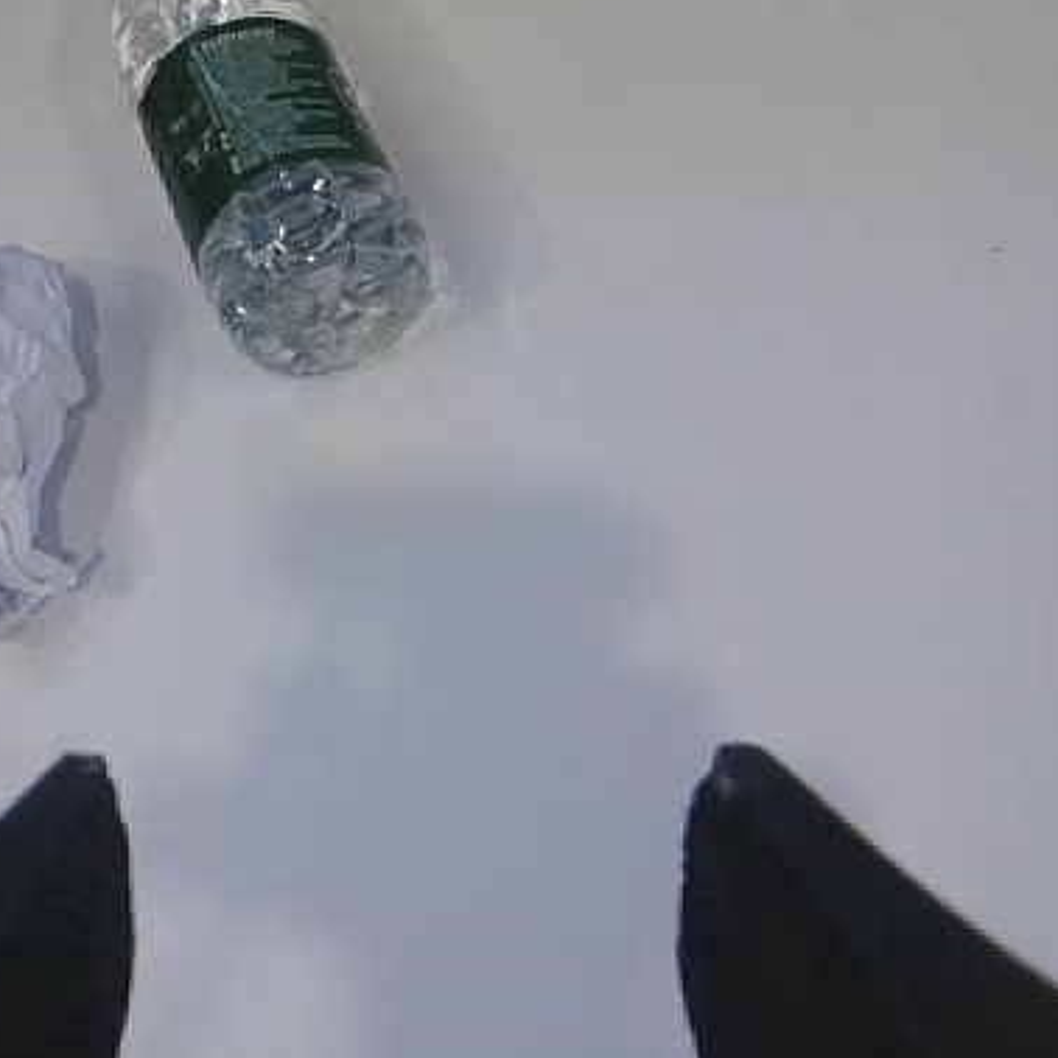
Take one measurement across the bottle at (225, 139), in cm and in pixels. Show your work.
Real size ≈ 5.5 cm
Endpoints: (161, 172), (343, 79)
Apparent size = √((343 − 161)² + (172 − 79)²) = 204 px
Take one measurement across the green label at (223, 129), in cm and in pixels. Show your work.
Real size ≈ 5.4 cm
Endpoints: (157, 161), (339, 75)
Apparent size = √((339 − 157)² + (161 − 75)²) = 201 px
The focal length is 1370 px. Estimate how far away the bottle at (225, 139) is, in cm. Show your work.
Distance from the camera = focal length × real size / apparent size = 1370 × 5.5 / 204 = 36.9 cm
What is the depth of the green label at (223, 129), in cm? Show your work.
Distance from the camera = focal length × real size / apparent size = 1370 × 5.4 / 201 = 36.8 cm
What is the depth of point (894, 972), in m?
0.082
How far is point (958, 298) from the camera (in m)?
0.361
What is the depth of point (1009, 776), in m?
0.315
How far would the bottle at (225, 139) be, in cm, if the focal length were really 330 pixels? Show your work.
Distance from the camera = focal length × real size / apparent size = 330 × 5.5 / 204 = 8.9 cm
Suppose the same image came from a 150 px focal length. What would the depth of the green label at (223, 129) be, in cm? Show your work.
Distance from the camera = focal length × real size / apparent size = 150 × 5.4 / 201 = 4.0 cm
